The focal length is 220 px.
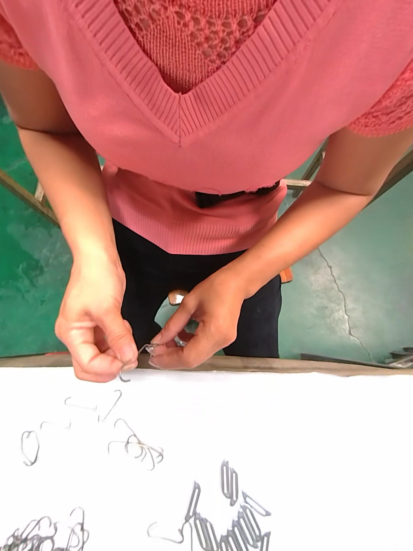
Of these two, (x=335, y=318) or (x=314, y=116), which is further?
(x=335, y=318)

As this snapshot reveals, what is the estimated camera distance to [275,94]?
15.1 cm

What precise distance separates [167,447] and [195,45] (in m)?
0.39

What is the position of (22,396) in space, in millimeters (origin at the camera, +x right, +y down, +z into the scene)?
(-246, 162, 300)

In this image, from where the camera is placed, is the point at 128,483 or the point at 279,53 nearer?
the point at 279,53

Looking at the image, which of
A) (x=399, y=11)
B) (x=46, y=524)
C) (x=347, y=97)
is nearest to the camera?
(x=399, y=11)

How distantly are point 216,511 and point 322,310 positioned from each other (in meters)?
1.02

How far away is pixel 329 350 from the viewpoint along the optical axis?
104.0 centimetres

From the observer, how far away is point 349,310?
43.61 inches

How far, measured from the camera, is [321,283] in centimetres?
116.5

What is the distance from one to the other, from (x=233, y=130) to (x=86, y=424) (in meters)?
0.37

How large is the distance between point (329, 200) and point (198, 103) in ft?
0.63

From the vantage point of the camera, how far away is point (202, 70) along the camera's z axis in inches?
5.81

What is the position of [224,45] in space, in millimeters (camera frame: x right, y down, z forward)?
(11, -137, 134)

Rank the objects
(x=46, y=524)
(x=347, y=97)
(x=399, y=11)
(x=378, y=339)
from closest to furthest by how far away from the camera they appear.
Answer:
(x=399, y=11) < (x=347, y=97) < (x=46, y=524) < (x=378, y=339)

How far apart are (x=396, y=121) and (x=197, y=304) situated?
22.7cm

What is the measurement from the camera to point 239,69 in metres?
0.14

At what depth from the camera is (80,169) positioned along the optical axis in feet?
0.90

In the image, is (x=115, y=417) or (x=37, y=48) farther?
(x=115, y=417)

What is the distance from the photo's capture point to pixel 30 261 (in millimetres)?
1147

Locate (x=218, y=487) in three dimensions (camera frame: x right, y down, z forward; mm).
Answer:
(15, 260, 275)

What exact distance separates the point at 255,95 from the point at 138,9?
0.08 meters

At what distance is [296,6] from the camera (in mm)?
117
